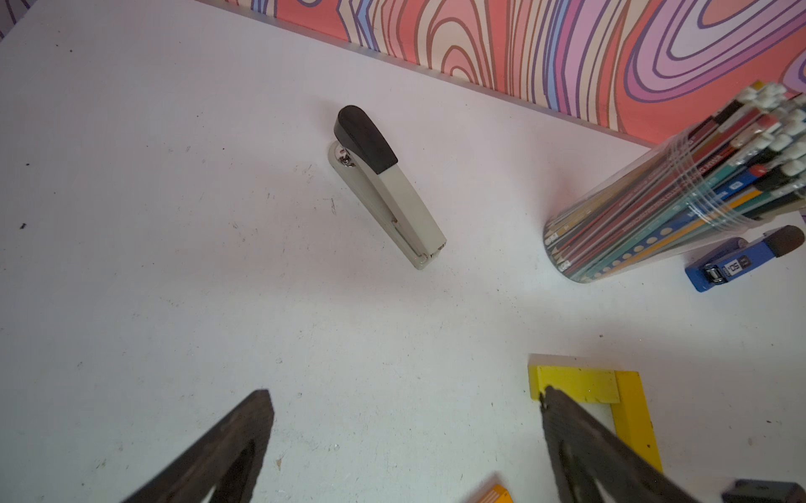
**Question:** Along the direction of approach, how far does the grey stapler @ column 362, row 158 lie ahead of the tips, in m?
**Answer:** The grey stapler @ column 362, row 158 is 0.186 metres ahead.

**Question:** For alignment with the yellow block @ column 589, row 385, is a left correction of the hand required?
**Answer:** No

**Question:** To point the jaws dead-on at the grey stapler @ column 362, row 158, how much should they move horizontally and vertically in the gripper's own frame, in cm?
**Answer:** To line the gripper up with the grey stapler @ column 362, row 158 in its own frame, it should move 3.6 centimetres to the left and 4.3 centimetres up.

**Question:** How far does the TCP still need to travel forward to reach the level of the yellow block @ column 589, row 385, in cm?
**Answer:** 11.7 centimetres along the approach axis.

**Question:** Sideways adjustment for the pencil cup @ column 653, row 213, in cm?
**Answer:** Something like 19.5 centimetres to the right.

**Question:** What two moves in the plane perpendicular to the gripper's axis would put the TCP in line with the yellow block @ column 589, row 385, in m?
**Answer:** The in-plane displacement from the gripper axis to the yellow block @ column 589, row 385 amounts to 0.171 metres to the right and 0.137 metres down.

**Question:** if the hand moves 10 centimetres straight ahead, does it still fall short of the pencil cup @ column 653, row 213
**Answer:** Yes

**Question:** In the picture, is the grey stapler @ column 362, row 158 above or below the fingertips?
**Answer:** The grey stapler @ column 362, row 158 appears above the fingertips in the picture.

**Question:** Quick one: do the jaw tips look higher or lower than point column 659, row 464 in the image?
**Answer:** In the image, the jaw tips appear higher than point column 659, row 464.

